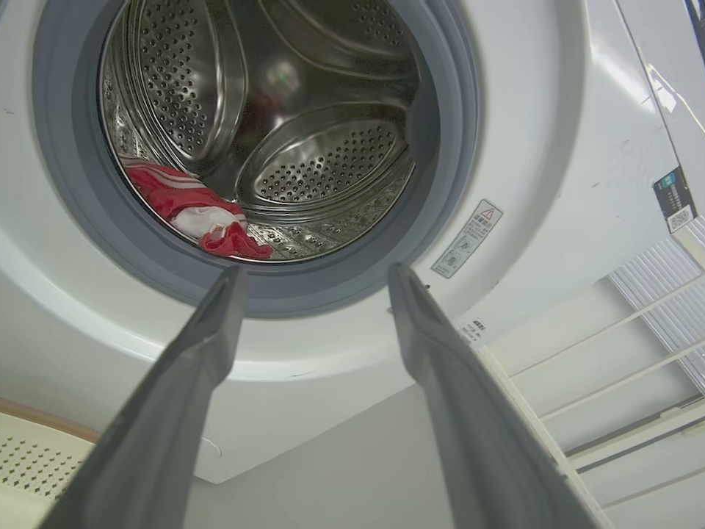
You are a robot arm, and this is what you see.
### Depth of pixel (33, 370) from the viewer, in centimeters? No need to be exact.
About 37 centimeters

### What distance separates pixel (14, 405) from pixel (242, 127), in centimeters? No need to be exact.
About 51 centimeters

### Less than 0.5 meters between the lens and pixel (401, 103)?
No

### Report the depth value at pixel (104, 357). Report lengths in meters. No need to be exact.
About 0.37 meters

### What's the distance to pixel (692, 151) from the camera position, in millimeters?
About 297 millimeters

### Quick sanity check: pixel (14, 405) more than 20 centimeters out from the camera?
Yes

